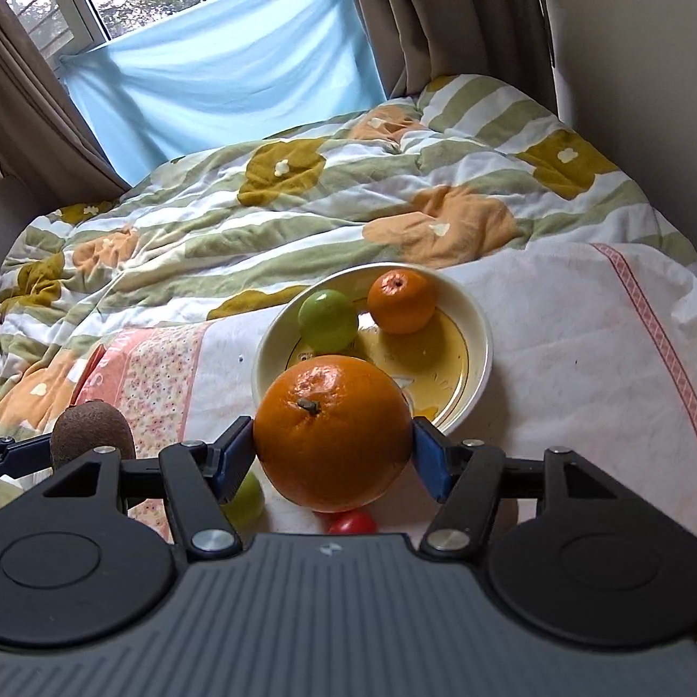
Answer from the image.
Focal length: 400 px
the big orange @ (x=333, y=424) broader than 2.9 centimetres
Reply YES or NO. YES
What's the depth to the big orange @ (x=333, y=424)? 11.8 centimetres
